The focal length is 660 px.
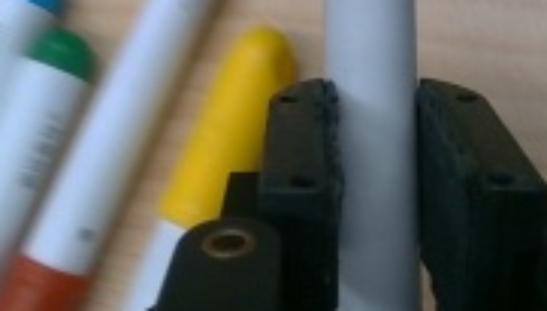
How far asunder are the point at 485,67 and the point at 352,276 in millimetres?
76

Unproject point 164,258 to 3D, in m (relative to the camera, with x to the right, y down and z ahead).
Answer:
(-0.023, 0.021, 0.143)

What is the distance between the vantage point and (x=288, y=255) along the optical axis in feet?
0.251

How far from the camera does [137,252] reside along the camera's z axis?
0.158 metres

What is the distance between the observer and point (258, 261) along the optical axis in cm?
6.9

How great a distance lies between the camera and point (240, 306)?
0.063 meters

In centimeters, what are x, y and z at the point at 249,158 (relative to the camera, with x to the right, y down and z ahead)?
(-0.5, 0.0, 14.5)

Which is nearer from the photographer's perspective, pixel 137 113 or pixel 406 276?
pixel 406 276

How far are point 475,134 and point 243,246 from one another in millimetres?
34

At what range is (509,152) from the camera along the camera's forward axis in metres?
0.079

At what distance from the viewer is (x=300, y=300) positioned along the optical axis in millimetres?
78

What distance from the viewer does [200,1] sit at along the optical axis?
153mm

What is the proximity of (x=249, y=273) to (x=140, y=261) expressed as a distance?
0.096 m

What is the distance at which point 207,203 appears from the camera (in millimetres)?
143

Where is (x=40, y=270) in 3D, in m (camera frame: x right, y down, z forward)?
(-0.050, 0.024, 0.148)

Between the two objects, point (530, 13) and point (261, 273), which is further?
point (530, 13)

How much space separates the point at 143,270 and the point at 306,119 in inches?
2.76

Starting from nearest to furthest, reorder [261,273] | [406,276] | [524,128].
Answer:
[261,273] → [406,276] → [524,128]

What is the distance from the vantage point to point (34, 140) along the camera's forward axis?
154 mm

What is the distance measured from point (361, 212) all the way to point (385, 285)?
11 mm

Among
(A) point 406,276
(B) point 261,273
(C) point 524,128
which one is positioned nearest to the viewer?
(B) point 261,273

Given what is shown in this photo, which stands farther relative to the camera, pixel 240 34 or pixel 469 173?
pixel 240 34
